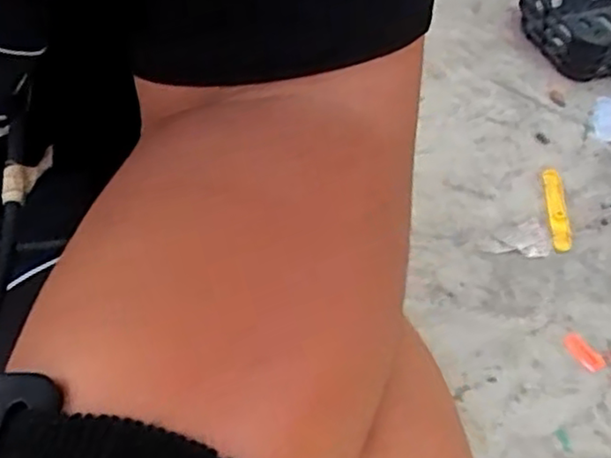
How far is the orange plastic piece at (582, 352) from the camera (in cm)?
84.7
